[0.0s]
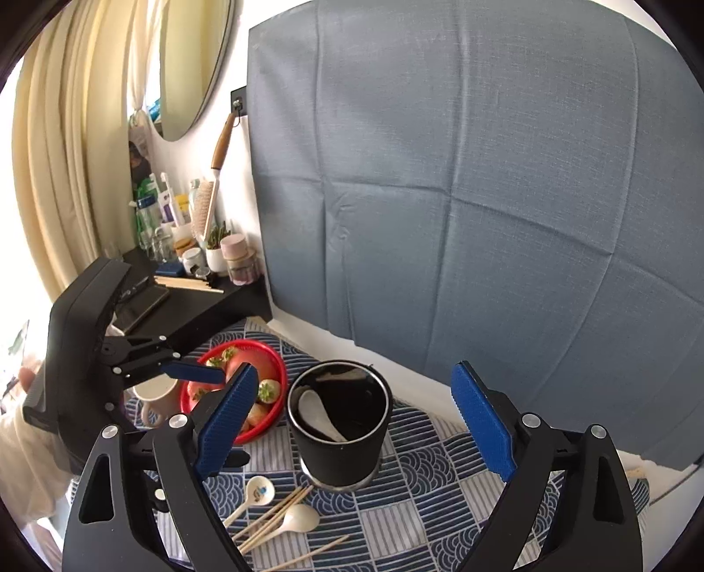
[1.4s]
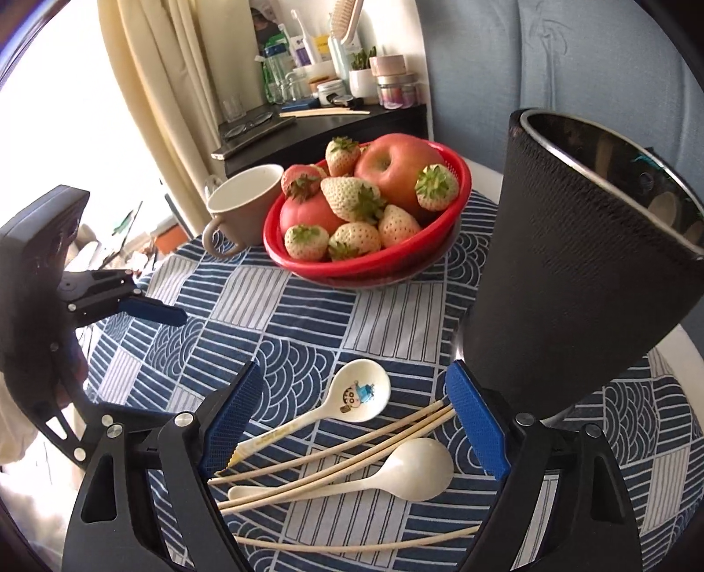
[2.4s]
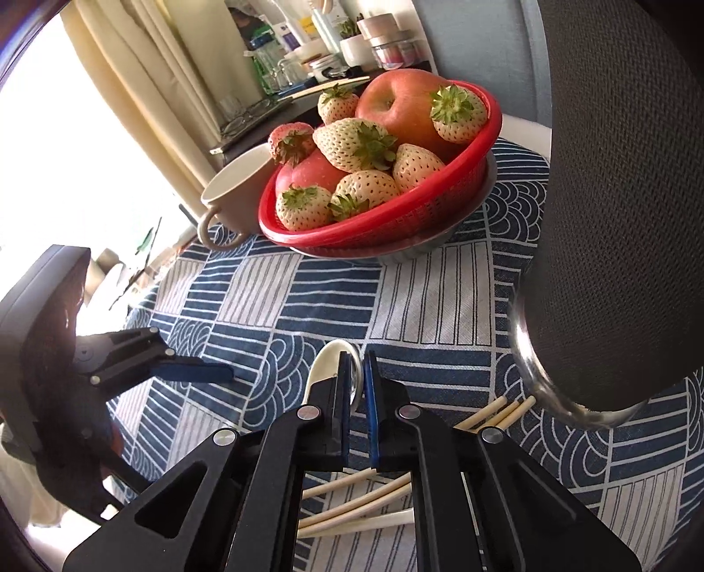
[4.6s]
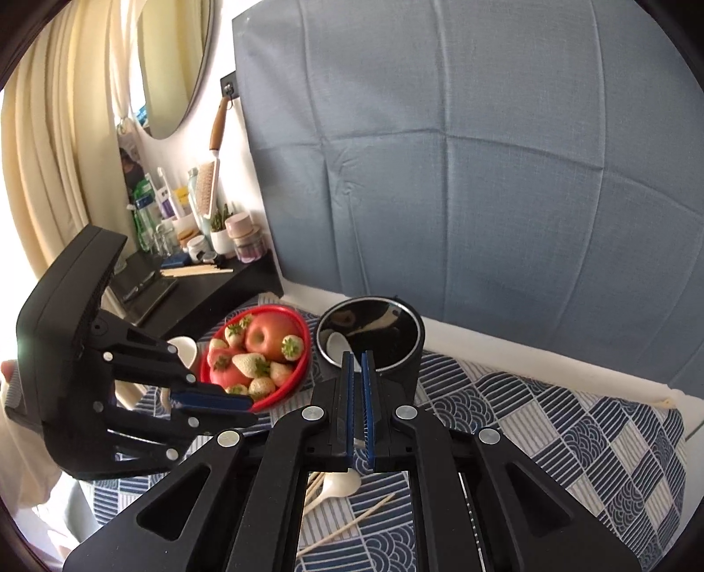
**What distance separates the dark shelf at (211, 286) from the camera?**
The camera is 0.514 metres from the dark shelf at (211, 286).

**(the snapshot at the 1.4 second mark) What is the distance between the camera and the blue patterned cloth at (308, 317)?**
The camera is 0.227 metres from the blue patterned cloth at (308, 317).

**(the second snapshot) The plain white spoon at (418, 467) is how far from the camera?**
0.131 metres.

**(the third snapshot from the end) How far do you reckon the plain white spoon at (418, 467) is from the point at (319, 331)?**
0.130 metres

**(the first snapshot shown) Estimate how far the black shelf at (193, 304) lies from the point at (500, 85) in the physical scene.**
Roughly 0.639 metres.

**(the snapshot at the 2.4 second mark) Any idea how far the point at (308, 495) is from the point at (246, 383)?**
About 0.090 metres, straight-line.

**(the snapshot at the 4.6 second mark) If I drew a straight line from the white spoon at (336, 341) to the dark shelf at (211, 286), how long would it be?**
Close to 0.366 metres.

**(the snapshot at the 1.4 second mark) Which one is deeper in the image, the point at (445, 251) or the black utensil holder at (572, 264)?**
I'd go with the point at (445, 251).

